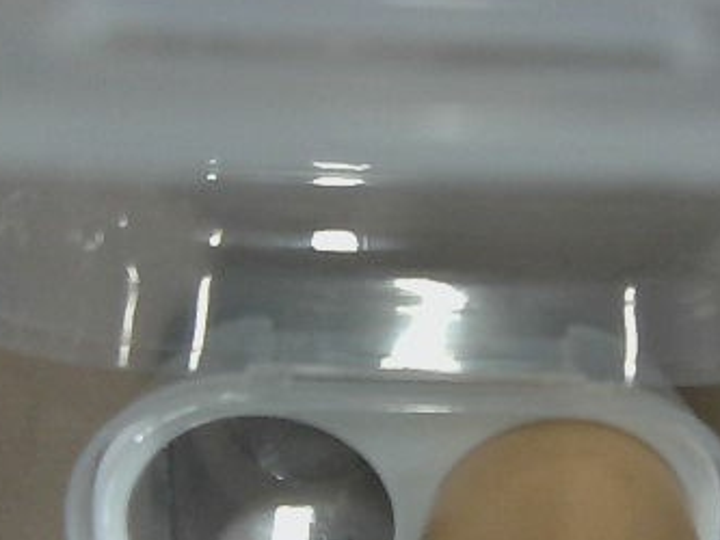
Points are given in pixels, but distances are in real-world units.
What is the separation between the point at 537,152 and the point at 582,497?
6.0cm

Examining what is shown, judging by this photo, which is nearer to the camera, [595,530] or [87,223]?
[595,530]

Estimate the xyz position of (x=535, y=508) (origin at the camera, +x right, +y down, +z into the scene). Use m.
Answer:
(0.024, 0.033, 0.138)

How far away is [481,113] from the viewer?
0.166 m

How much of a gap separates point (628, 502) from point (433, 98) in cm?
7.3

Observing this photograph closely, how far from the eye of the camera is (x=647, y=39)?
0.162 metres

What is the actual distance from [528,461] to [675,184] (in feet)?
0.191

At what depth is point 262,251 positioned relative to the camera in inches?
7.06

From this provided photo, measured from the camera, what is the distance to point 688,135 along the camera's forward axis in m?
0.165

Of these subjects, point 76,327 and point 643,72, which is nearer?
point 643,72

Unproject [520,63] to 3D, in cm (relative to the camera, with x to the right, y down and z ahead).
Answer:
(2.6, -3.4, 16.4)

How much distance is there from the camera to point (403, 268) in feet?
0.581

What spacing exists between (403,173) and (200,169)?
0.035 metres

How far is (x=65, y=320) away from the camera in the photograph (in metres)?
0.187

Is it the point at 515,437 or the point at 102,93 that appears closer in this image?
the point at 515,437

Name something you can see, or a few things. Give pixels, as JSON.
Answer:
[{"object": "tray", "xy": [143, 478]}]

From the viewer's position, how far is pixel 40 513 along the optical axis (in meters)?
0.199

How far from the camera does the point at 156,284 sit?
184 millimetres
